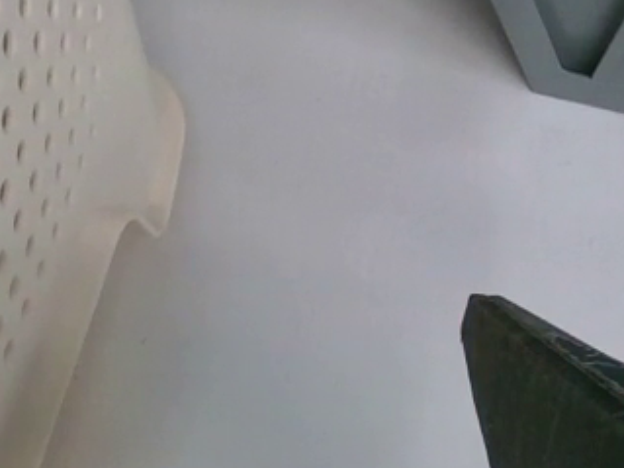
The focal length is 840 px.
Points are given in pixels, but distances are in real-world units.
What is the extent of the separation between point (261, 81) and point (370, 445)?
143mm

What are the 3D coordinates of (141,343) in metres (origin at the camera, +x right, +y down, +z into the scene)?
(-0.054, 0.034, 0.258)

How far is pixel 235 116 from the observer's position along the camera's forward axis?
309mm

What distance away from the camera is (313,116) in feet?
1.029

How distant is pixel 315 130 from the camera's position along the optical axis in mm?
310

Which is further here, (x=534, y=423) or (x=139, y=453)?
(x=139, y=453)

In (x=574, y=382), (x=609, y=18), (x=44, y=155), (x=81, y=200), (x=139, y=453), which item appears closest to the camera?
(x=574, y=382)

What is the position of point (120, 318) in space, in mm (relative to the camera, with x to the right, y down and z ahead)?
(-61, 27, 262)

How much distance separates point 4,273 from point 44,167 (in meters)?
0.027

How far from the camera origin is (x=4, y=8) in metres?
0.157

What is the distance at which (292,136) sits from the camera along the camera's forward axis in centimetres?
30.7

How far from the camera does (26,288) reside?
7.29 inches

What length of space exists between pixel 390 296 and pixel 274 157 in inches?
2.59

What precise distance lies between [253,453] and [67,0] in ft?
0.447

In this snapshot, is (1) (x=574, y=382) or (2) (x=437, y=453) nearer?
(1) (x=574, y=382)

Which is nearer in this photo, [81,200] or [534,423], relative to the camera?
[534,423]

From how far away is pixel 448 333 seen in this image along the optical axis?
273 mm

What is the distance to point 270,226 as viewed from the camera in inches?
11.27

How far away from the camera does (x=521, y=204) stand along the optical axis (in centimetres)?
30.3

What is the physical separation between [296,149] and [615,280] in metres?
0.117

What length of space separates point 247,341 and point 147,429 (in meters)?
0.041

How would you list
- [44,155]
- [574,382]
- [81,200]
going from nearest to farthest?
[574,382]
[44,155]
[81,200]

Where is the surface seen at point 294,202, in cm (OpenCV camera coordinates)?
(-0.7, -1.1, 29.3)
